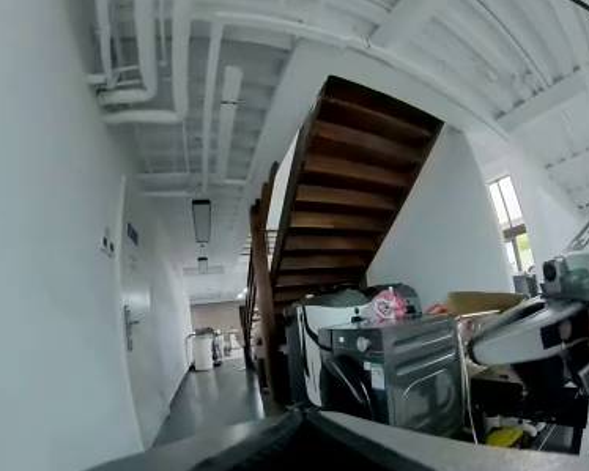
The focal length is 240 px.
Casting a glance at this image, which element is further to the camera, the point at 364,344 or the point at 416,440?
the point at 364,344

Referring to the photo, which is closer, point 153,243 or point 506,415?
point 506,415

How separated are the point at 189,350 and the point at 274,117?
420.0 centimetres

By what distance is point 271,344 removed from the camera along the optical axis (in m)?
2.52

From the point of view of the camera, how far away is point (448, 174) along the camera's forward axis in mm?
2096

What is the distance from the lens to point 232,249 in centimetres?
434.6

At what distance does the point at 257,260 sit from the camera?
9.362 feet

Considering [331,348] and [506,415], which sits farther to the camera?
[331,348]

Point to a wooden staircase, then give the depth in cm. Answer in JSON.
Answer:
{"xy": [344, 181], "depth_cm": 228.5}

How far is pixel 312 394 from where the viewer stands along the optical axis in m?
1.54

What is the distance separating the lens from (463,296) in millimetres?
1438

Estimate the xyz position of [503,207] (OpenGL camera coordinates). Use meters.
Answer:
(2.572, 0.498, -2.479)

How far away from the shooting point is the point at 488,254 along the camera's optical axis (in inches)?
66.31

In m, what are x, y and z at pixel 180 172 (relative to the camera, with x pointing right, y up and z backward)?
(-1.076, 0.636, -2.213)

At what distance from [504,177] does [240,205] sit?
3.28 meters

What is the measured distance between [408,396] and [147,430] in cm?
186.9

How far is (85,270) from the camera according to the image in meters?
1.00

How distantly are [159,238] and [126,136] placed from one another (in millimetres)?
1684
